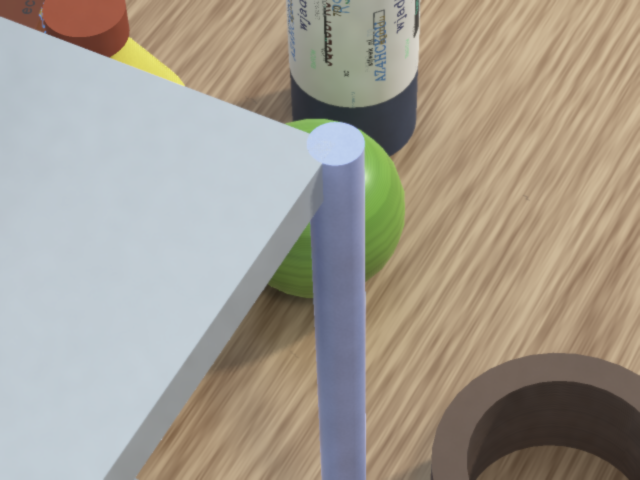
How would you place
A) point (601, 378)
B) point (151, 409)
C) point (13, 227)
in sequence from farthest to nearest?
point (601, 378) → point (13, 227) → point (151, 409)

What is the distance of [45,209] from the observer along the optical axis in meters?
0.450

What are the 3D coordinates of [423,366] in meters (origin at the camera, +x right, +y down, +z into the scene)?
(0.045, 0.054, 0.736)

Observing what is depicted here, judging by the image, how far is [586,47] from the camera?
0.853 meters

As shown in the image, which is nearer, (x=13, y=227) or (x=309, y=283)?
(x=13, y=227)

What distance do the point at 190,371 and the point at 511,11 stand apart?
1.599 feet

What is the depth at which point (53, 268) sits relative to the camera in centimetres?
43.8

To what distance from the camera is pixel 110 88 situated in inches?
18.78

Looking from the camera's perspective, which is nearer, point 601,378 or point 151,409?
point 151,409

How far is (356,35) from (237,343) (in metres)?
0.144

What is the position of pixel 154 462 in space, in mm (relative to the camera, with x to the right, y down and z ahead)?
(-69, 92, 709)

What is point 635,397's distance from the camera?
2.187 feet

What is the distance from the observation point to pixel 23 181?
0.456 meters

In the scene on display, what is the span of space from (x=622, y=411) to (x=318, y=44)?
0.210m

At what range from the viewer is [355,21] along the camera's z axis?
735mm

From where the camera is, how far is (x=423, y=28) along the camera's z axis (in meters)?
0.864

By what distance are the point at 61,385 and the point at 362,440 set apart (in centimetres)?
17.8

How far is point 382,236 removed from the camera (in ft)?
2.368

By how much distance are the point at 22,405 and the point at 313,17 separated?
36.2 centimetres

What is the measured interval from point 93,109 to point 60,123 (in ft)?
0.033

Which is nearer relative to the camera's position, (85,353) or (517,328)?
(85,353)

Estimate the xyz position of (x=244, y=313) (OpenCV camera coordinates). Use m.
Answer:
(-0.020, 0.019, 0.445)

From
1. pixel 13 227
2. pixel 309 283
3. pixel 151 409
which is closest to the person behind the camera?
pixel 151 409
